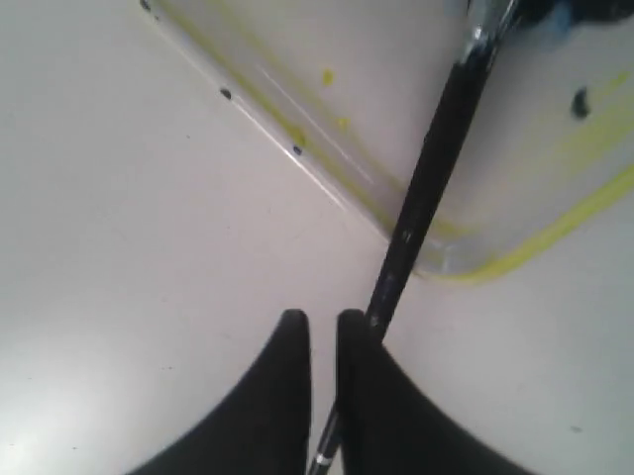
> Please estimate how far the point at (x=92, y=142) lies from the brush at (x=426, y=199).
153 mm
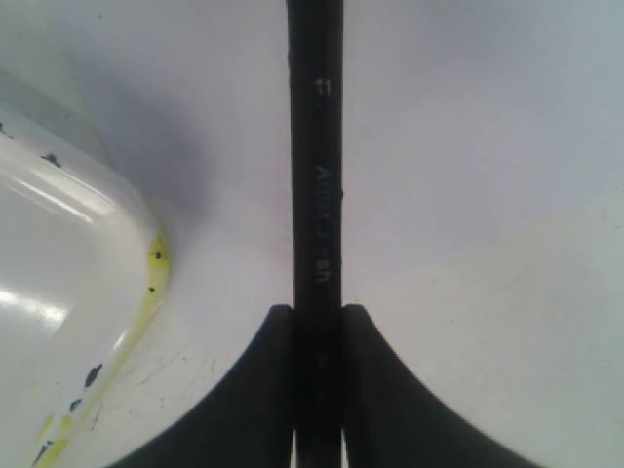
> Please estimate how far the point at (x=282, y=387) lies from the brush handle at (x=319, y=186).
37 mm
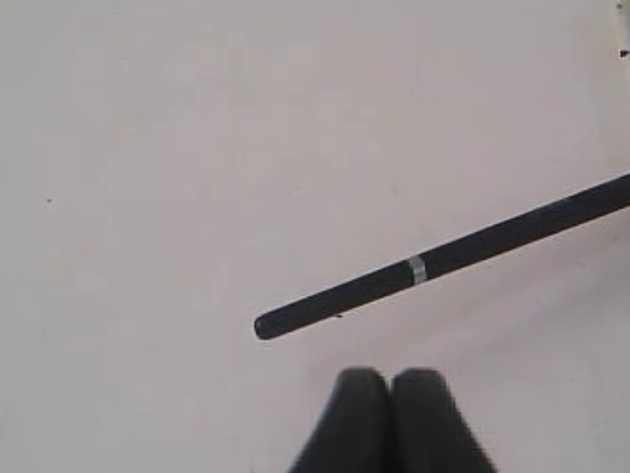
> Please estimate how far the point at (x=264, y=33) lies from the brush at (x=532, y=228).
221 mm
